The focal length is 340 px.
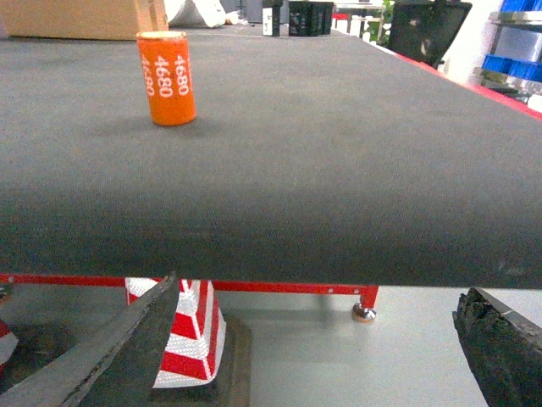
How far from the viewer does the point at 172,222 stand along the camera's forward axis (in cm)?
23.3

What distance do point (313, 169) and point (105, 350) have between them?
212mm

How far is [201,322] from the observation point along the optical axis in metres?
0.76

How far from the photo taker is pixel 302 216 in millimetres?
234

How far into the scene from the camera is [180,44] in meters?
0.31

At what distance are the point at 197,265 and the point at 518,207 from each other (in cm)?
23.0

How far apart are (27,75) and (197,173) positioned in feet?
1.68

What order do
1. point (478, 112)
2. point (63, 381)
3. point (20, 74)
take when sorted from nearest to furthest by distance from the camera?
1. point (63, 381)
2. point (478, 112)
3. point (20, 74)

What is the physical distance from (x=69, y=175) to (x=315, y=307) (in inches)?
41.23

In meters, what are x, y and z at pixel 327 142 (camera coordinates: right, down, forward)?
(0.046, -0.063, 0.312)

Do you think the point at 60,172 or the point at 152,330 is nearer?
the point at 152,330

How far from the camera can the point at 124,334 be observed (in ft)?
0.24

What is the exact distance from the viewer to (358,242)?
235 mm

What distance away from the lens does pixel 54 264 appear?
0.25 m

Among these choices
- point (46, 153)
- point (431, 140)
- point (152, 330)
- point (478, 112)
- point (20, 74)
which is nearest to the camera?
point (152, 330)

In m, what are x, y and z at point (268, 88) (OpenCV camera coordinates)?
(-0.014, -0.183, 0.507)

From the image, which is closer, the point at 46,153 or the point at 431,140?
the point at 46,153

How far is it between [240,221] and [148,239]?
2.53 inches

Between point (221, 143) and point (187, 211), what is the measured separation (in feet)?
0.30

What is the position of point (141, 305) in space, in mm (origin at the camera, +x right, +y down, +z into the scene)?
(-35, 24, 87)

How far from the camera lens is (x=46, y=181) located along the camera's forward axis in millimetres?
246

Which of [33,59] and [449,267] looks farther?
[33,59]

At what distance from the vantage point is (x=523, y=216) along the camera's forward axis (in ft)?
0.78
